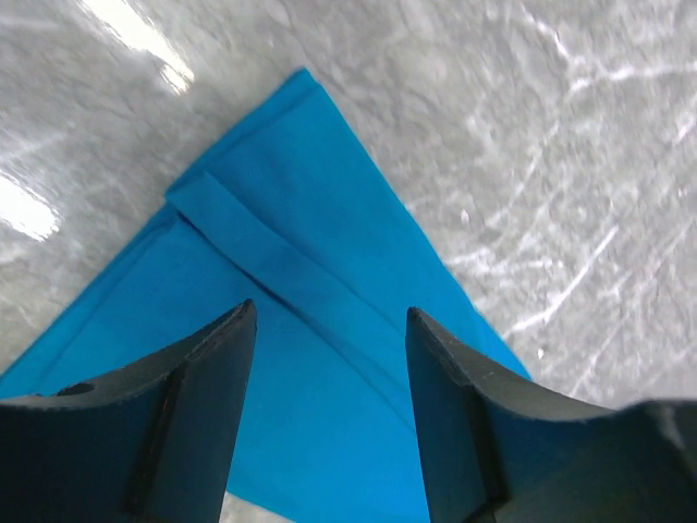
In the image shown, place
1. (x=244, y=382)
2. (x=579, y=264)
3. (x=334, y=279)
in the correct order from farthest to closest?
(x=579, y=264) → (x=334, y=279) → (x=244, y=382)

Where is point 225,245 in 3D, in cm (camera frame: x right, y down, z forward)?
(-6.1, -0.9, 21.6)

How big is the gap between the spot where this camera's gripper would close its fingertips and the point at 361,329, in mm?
129

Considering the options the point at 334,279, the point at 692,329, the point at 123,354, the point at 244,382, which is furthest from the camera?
the point at 692,329

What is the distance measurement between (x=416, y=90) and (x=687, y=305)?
0.44 m

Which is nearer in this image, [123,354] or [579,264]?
[123,354]

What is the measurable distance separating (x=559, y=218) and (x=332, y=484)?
0.27 m

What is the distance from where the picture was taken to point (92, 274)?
19.7 cm

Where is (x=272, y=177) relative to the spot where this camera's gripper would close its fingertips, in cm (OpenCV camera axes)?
(-3.1, -6.1, 6.4)

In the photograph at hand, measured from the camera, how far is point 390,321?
28.3 centimetres

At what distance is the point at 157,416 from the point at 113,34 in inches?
6.42

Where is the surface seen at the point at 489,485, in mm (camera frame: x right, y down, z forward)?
(22, 34, 64)

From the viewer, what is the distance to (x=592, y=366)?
1.415ft

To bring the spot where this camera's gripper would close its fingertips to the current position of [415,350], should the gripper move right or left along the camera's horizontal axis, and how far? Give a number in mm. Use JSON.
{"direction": "right", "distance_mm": 27}

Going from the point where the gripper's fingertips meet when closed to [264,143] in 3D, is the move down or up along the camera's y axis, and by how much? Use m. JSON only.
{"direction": "up", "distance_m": 0.076}

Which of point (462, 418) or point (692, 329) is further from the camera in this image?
point (692, 329)

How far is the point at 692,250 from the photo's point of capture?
43.3 cm

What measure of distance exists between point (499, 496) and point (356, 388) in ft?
0.77

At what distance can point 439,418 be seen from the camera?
98mm

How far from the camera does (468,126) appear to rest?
0.26 meters

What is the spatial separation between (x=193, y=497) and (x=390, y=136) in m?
0.20

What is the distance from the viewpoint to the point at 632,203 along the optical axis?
360mm

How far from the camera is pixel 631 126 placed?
1.061 feet

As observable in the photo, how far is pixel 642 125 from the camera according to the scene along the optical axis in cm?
32.9

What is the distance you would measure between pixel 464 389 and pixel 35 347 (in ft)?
0.67

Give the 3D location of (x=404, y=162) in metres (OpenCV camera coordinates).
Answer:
(0.034, -0.059, 0.248)

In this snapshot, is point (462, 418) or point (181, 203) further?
point (181, 203)
